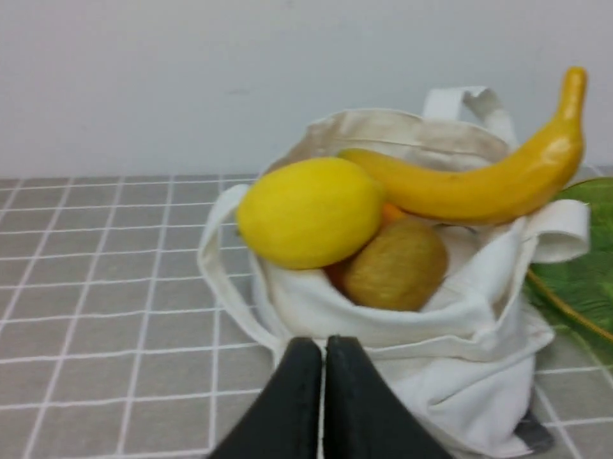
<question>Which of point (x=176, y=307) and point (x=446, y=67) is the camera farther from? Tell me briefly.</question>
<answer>Point (x=446, y=67) lies farther out.</answer>
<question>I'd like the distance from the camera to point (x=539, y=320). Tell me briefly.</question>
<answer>Close to 33.2 centimetres.</answer>
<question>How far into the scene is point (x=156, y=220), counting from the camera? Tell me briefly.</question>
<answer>Around 48.3 centimetres.</answer>
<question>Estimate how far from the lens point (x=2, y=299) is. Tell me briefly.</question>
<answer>39.0 centimetres or so.</answer>
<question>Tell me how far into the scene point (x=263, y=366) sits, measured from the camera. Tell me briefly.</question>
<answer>That's 33.9 centimetres.</answer>
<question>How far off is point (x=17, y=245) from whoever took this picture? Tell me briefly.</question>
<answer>It's roughly 44.5 centimetres from the lens.</answer>
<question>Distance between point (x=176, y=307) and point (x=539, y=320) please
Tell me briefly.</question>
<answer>Around 22.8 centimetres, point to point.</answer>
